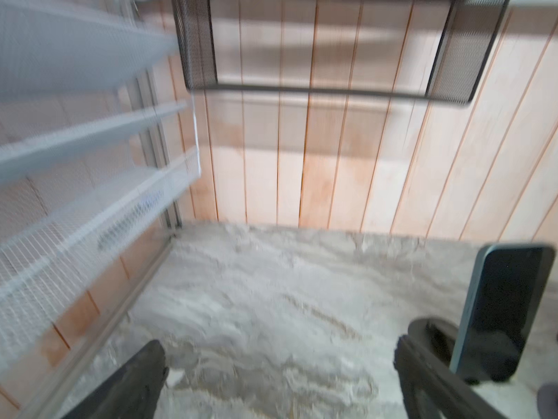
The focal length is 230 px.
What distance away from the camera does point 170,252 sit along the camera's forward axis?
1.437 ft

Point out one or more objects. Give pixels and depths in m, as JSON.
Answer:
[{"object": "teal-edged phone", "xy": [501, 311], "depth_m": 0.220}, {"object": "dark round stand", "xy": [432, 328], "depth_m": 0.308}]

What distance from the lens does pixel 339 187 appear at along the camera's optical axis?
1.601 ft

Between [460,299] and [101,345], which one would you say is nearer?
[101,345]

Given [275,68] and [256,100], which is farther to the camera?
[256,100]

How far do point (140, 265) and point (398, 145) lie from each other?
53.1cm

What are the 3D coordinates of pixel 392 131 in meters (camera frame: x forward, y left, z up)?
(0.435, -0.209, 0.134)

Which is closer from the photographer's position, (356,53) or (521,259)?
(521,259)

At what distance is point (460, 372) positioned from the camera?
236mm

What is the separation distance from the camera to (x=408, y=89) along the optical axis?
405 millimetres

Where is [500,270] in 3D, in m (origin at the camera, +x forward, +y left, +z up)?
(0.208, -0.198, -0.051)

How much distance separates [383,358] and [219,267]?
0.273 m

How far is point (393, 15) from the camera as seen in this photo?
0.364 metres

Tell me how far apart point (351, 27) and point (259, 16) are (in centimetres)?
14.6

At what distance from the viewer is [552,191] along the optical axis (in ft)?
1.476

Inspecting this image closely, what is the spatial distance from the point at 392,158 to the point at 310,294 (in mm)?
289

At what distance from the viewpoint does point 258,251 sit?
441mm

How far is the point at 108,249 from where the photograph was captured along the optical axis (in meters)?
0.235
